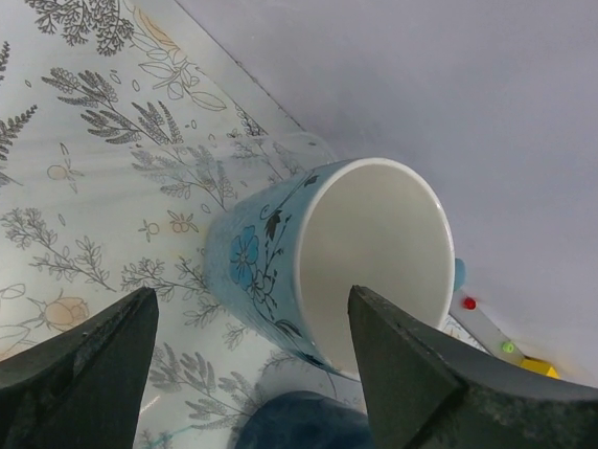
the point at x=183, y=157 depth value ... 23 cm
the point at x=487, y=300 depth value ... 38 cm
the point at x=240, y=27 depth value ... 23 cm
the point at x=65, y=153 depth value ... 20 cm
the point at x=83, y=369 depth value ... 8 cm
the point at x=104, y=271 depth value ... 21 cm
